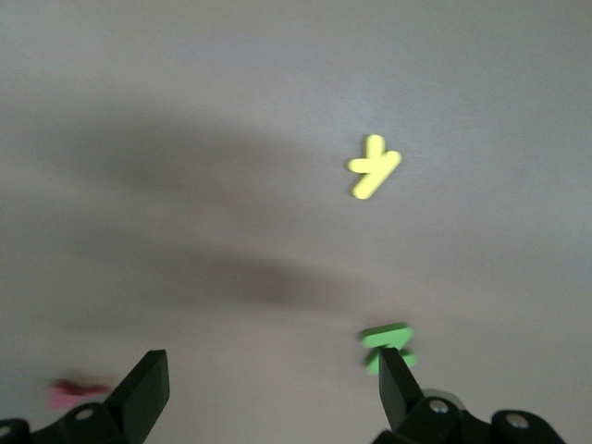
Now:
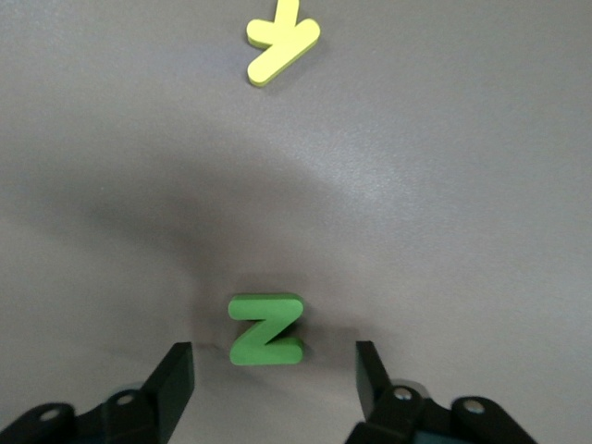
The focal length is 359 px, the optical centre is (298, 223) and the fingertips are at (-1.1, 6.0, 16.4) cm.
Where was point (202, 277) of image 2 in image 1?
[341, 321]
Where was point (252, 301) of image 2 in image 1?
[376, 332]
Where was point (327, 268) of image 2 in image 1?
[426, 303]
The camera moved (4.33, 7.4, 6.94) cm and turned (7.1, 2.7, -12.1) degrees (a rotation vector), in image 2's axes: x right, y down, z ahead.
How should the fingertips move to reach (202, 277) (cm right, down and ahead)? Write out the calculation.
In image 1: (341, 321)
Lens distortion: small
Corrected for the turn = (341, 321) rotated by (-7.1, -2.7, 12.1) degrees = (298, 375)
Parallax in y = 375 - 277 = 98 px
Pixels from centre = 375 - 223 = 152 px
Depth = (focal length × move down - pixels from centre × move ahead) / parallax = (359 × 7.4 - 152 × 6.94) / 98 = (2656.6 - 1054.88) / 98 = 1601.72 / 98 = 16.3 cm
Right of the camera = (x - centre x) × depth / focal length = (202 - 298) × 16.3 / 359 = -4.4 cm
Down from the camera = (y - centre y) × depth / focal length = (277 - 223) × 16.3 / 359 = 2.5 cm
From the fingertips = (right, down, depth) - fingertips = (-4.4, 2.5, 16.3) - (-1.1, 6.0, 16.4) = (-3.3, -3.5, -0.1) cm
Would the fingertips close on that exact spot? no
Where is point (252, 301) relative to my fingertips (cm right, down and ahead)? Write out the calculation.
In image 1: (376, 332)
Lens distortion: small
Corrected for the turn = (376, 332) rotated by (-7.1, -2.7, 12.1) degrees = (332, 394)
Parallax in y = 394 - 301 = 93 px
Pixels from centre = 394 - 223 = 171 px
Depth = (focal length × move down - pixels from centre × move ahead) / parallax = (359 × 7.4 - 171 × 6.94) / 93 = (2656.6 - 1186.74) / 93 = 1469.86 / 93 = 15.8 cm
Right of the camera = (x - centre x) × depth / focal length = (252 - 298) × 15.8 / 359 = -2.0 cm
Down from the camera = (y - centre y) × depth / focal length = (301 - 223) × 15.8 / 359 = 3.4 cm
From the fingertips = (right, down, depth) - fingertips = (-2.0, 3.4, 15.8) - (-1.1, 6.0, 16.4) = (-0.9, -2.6, -0.6) cm
Would the fingertips close on that exact spot? no
